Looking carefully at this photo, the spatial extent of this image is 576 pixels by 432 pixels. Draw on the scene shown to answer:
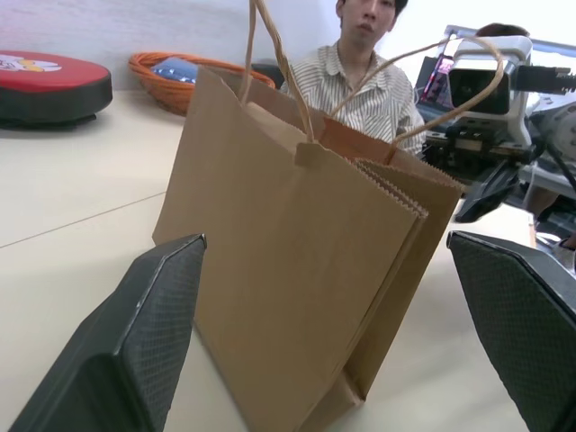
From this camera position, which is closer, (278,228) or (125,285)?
(125,285)

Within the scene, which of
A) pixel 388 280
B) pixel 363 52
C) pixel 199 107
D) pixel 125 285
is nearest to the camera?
pixel 125 285

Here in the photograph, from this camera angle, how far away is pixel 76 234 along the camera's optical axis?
0.316 metres

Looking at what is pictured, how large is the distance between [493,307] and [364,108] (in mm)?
947

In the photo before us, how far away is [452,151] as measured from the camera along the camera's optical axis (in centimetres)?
28.8

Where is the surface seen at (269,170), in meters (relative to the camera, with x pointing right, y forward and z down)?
(-0.009, 0.185, -0.025)

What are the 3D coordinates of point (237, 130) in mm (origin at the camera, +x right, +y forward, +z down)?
(-29, 209, -52)

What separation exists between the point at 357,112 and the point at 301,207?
85.4cm

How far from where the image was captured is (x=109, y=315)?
61mm

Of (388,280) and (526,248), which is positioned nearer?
(526,248)

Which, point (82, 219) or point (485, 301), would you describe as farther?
point (82, 219)

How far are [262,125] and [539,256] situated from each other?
0.149 metres

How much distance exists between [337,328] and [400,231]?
5.3 cm

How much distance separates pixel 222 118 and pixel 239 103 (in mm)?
19

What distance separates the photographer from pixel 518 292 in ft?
0.233

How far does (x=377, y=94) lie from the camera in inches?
37.69

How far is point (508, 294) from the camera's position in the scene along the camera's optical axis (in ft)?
0.243

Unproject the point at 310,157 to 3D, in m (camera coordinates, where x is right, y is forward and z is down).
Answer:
(0.010, 0.161, -0.027)

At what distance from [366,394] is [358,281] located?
0.135 metres

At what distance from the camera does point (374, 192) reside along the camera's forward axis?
13.8 centimetres

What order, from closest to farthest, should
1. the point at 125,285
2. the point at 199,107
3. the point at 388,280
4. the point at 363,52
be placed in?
the point at 125,285
the point at 388,280
the point at 199,107
the point at 363,52

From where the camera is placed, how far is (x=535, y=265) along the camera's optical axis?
7.1cm

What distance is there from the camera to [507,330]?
74mm
